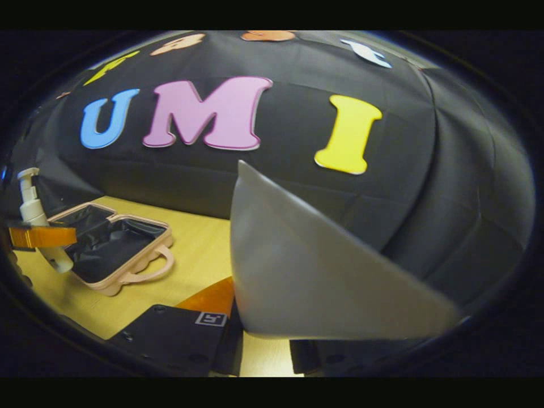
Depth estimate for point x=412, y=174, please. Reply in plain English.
Looking through the camera, point x=412, y=174 is about 478 millimeters away.

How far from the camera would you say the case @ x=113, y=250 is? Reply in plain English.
The distance from the camera to the case @ x=113, y=250 is 319 millimeters.

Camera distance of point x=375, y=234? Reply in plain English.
The camera's distance to point x=375, y=234 comes out to 596 millimeters.

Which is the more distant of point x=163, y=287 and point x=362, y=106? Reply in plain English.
Checking point x=163, y=287 against point x=362, y=106, the farther from the camera turns out to be point x=362, y=106.

